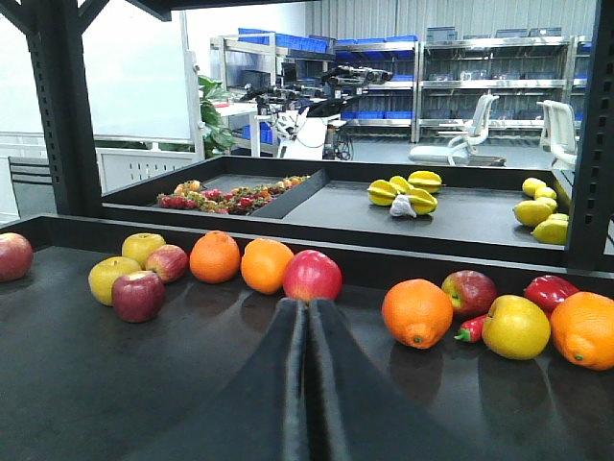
Query: which is nearer, the point at (x=321, y=193) or the point at (x=362, y=441)
Use a full sentence.
Result: Between the point at (x=321, y=193) and the point at (x=362, y=441), the one that comes first in depth is the point at (x=362, y=441).
Query: how much deeper in the frame is the red pepper @ (x=549, y=291) than the point at (x=35, y=405)
Use a full sentence. Write 'can't see it' for anything that's not in the picture.
Result: Along the viewing axis, the red pepper @ (x=549, y=291) lies beyond the point at (x=35, y=405) by 13.4 cm.
Query: camera to the point at (x=501, y=193) distance pls
Use a full sentence.
Result: The range from the camera to the point at (x=501, y=193) is 146.2 cm.
Query: Point to a bright red apple, then give the depth in cm. Write 'can't see it' for anything that's not in the picture.
Result: (x=312, y=275), 73.6 cm
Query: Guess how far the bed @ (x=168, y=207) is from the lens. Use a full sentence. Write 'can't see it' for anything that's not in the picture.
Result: can't see it
